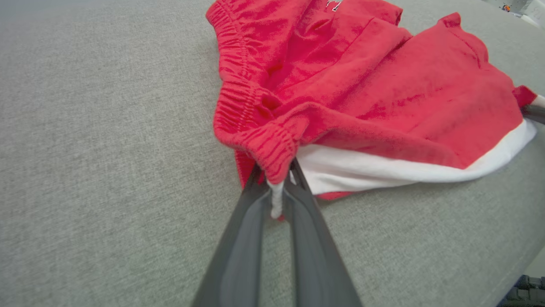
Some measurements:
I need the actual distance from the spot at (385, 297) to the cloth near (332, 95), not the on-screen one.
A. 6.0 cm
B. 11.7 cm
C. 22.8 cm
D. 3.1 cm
B
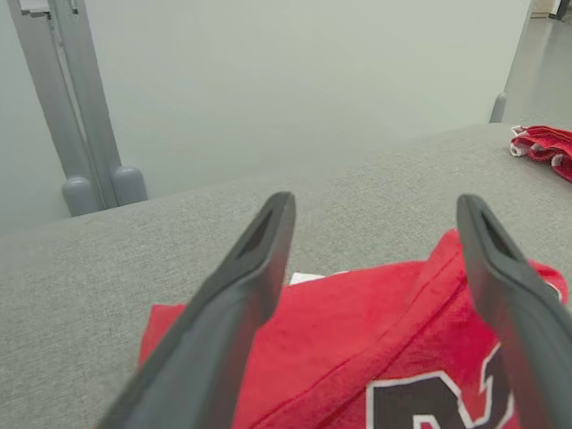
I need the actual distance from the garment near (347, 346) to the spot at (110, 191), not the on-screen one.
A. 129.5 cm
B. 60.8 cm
B
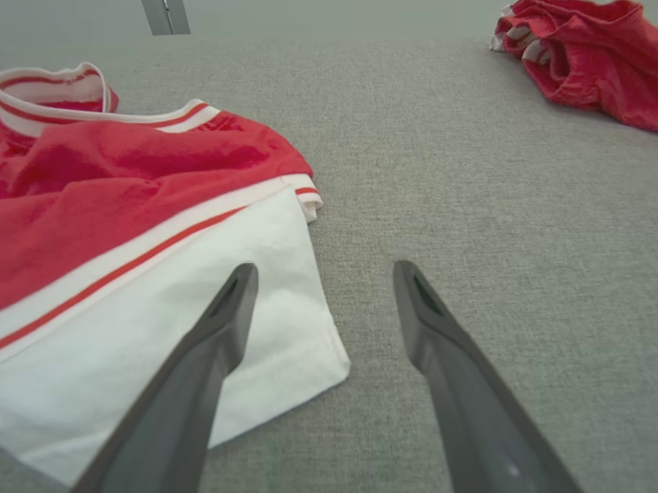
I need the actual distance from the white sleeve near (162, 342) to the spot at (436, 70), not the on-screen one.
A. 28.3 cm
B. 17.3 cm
A
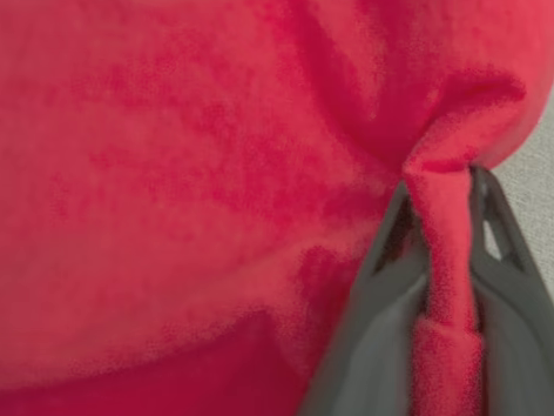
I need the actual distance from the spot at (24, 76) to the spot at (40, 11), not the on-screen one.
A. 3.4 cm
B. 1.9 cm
B
